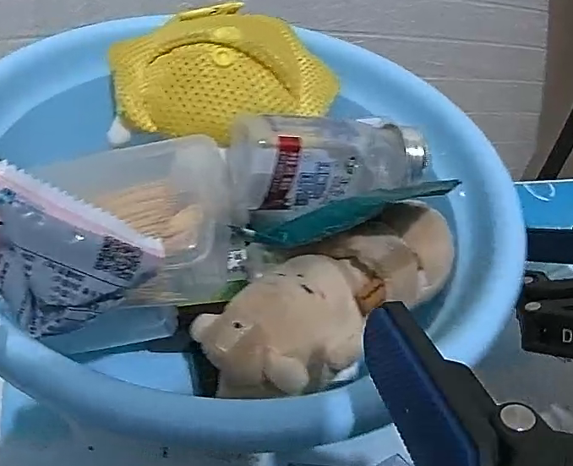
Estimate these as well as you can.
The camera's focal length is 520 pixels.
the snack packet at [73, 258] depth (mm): 139
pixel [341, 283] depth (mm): 177
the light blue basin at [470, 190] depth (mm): 225
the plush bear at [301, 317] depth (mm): 166
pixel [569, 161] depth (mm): 1169
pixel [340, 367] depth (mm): 168
